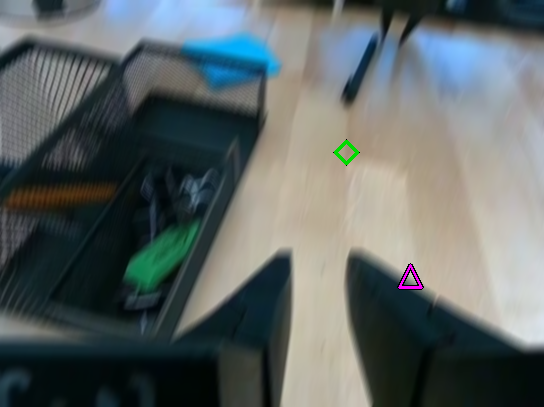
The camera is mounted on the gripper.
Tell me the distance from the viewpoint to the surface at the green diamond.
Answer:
About 29.9 cm
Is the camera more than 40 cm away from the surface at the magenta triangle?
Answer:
Nope
